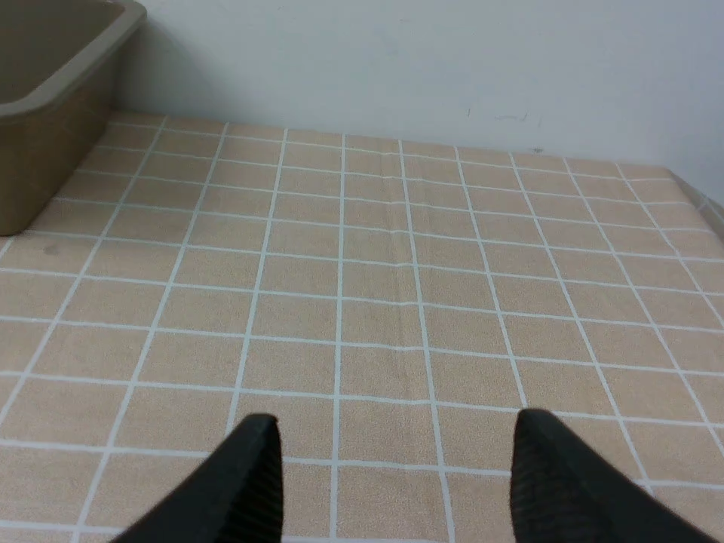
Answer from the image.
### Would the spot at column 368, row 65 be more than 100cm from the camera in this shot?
No.

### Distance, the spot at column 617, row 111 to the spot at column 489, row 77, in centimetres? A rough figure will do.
~12cm.

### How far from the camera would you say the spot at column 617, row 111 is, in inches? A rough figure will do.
~23in.

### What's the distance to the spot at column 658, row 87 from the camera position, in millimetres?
~575mm.

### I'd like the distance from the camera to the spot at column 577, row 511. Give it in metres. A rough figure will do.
~0.09m.

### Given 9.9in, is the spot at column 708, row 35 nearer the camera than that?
No.

